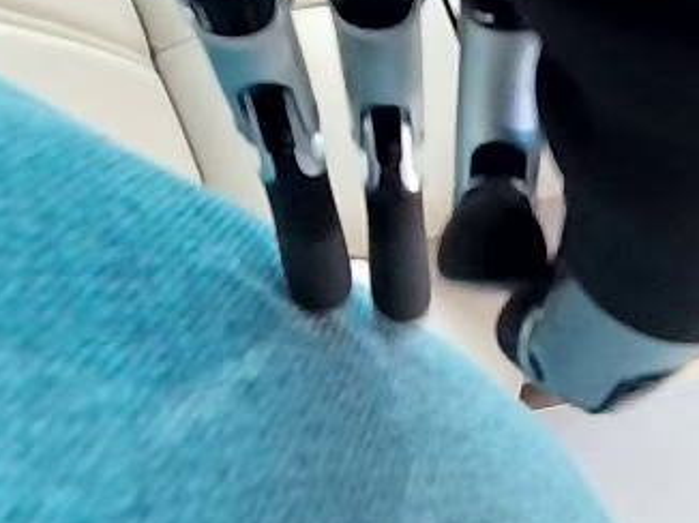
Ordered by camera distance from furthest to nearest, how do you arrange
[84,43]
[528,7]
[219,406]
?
[84,43] > [219,406] > [528,7]

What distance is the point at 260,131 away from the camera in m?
0.12

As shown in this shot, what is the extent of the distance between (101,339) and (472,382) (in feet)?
0.21

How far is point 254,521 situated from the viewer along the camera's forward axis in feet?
0.35

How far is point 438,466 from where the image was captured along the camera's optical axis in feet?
0.38

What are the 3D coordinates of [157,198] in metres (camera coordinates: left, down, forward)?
(0.032, -0.011, 0.123)

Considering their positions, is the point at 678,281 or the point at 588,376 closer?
the point at 678,281

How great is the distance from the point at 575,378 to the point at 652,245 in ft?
0.14

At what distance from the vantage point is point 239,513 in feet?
0.36

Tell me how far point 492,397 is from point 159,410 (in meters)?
0.06

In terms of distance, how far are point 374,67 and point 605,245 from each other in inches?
2.52

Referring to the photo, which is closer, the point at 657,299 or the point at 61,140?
the point at 657,299

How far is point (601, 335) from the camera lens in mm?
83

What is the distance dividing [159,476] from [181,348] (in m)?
0.02

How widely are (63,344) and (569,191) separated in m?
0.08

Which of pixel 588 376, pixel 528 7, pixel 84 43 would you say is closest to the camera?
pixel 528 7

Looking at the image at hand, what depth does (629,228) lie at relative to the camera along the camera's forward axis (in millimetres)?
63

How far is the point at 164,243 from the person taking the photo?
0.12 metres

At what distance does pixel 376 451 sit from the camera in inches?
4.73

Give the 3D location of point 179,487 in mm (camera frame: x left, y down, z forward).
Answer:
(26, 36, 108)

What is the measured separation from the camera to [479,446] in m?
0.12

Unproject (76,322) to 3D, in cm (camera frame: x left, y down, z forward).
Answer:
(4.2, 1.0, 11.2)

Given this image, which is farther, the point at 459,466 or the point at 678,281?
the point at 459,466
